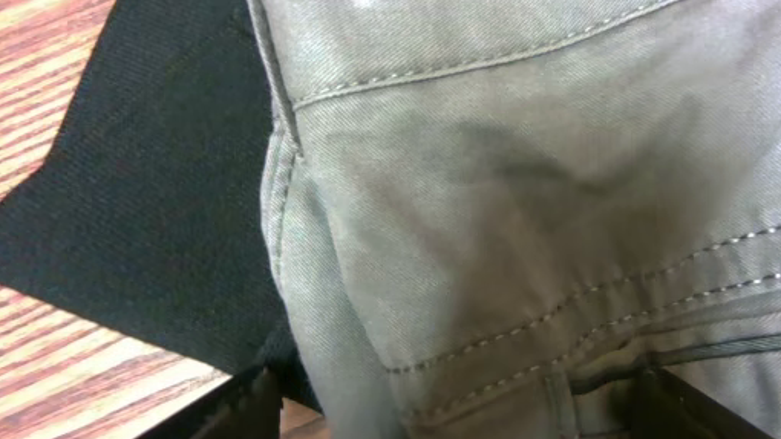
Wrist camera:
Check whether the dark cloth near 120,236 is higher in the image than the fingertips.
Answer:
Yes.
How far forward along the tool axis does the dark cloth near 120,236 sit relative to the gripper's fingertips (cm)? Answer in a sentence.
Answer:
Along the gripper's pointing direction, the dark cloth near 120,236 lies ahead of the fingertips by 2.8 cm.
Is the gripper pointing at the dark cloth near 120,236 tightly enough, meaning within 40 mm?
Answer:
No.
